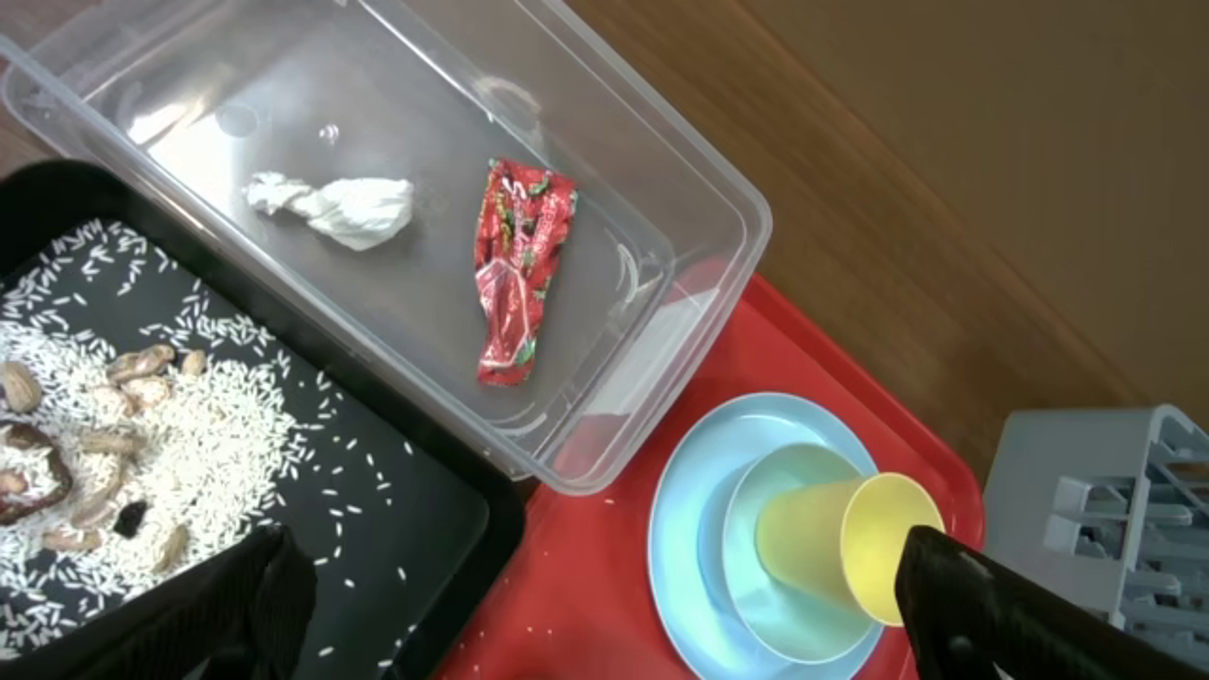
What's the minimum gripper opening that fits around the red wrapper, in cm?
4.1 cm
